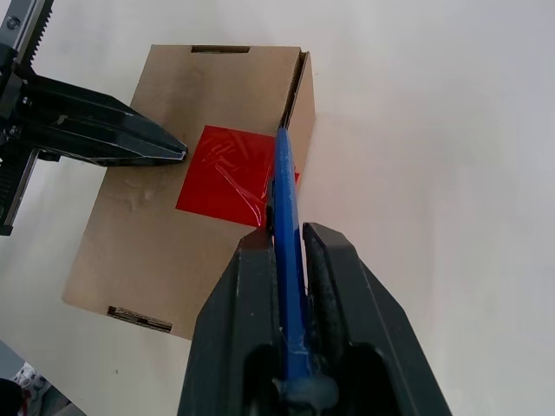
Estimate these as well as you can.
What's the z-distance of the spot at 179,228 from the camera?
A: 3.5 centimeters
B: 14.9 centimeters
C: 9.2 centimeters
D: 5.7 centimeters
B
From where the camera sits, does the spot at 209,77 lie nearer than the spot at 217,239?
A: Yes
B: No
B
Calculate the distance from the spot at 217,239 to the spot at 238,124.
A: 2.8 centimeters
B: 5.4 centimeters
B
Work out how far the spot at 43,16 is from the camera's viewpoint.
A: 15.2 centimeters
B: 32.4 centimeters
A
